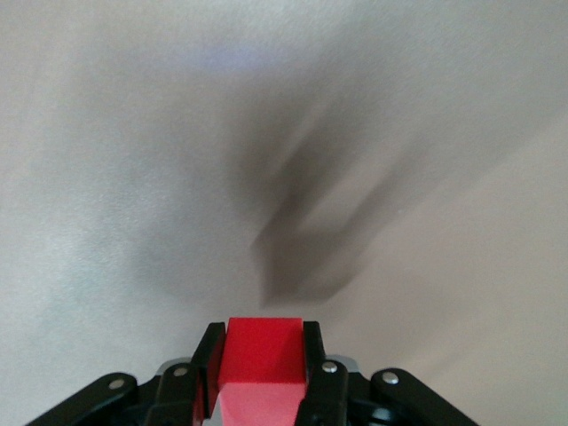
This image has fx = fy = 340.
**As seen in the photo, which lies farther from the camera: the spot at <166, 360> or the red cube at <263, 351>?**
the spot at <166, 360>

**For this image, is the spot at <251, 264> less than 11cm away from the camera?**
no

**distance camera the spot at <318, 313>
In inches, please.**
7.9in

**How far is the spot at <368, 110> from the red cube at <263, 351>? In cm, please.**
11.2cm

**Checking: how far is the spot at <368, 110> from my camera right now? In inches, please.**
5.8in

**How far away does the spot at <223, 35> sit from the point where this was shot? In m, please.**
0.131m

